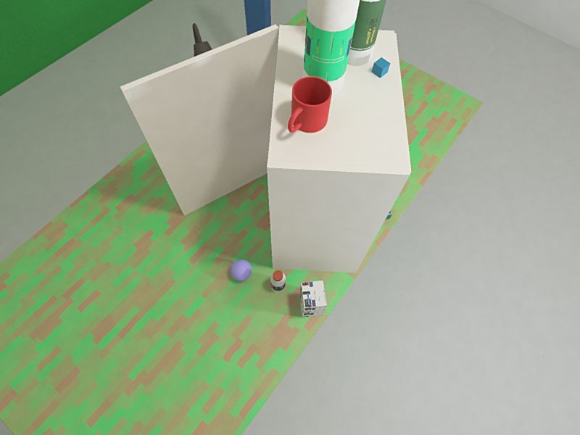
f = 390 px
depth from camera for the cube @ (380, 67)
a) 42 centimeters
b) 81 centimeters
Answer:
b
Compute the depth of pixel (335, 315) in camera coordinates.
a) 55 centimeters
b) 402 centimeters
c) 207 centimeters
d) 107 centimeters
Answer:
c
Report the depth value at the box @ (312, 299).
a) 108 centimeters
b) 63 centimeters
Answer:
a
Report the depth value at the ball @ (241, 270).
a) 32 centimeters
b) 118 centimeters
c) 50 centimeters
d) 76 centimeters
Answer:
b
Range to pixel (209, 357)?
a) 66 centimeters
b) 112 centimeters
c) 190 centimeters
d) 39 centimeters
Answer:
b
